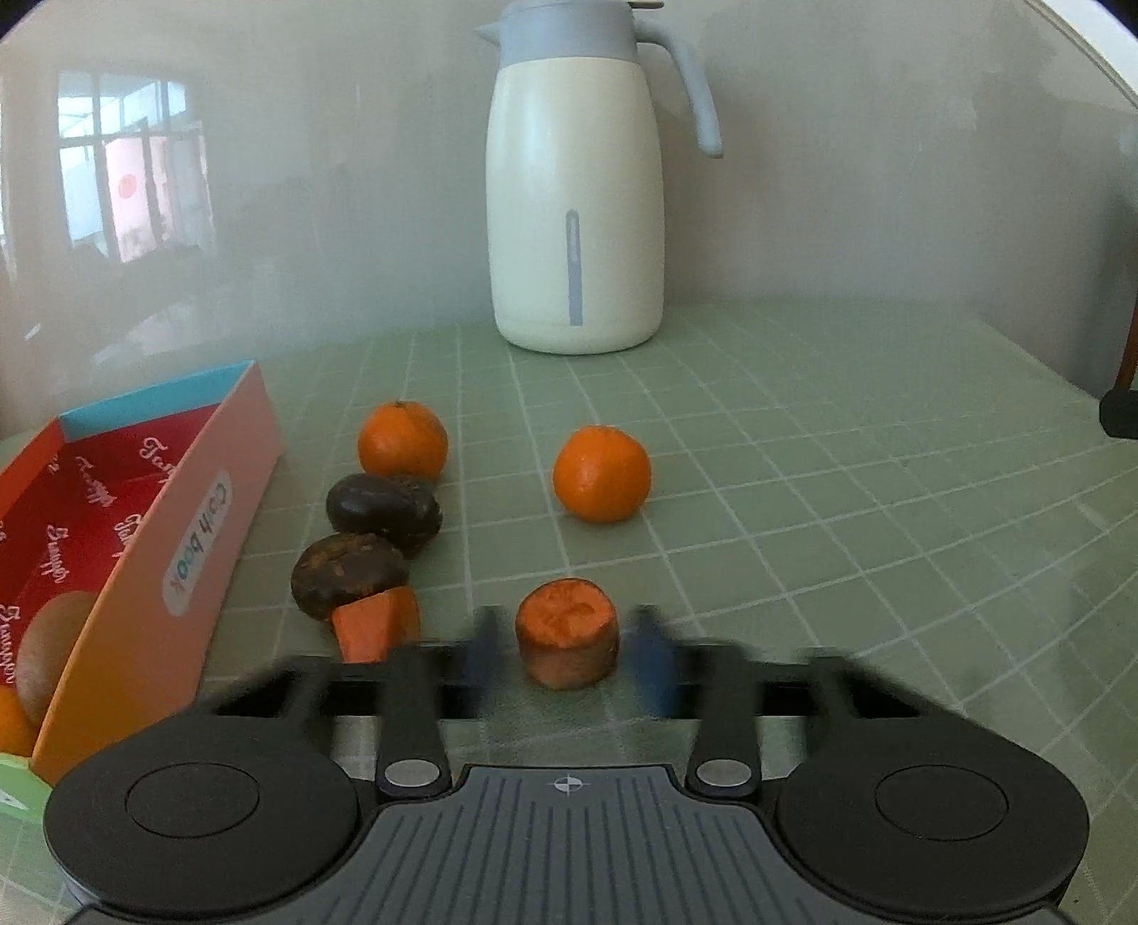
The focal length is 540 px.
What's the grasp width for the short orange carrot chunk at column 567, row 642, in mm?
28 mm
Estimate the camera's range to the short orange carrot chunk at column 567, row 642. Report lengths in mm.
141 mm
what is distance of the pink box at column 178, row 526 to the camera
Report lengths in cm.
15.0 cm
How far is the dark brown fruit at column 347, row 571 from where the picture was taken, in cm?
15.9 cm
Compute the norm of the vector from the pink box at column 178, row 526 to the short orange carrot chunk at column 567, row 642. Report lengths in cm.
14.0 cm
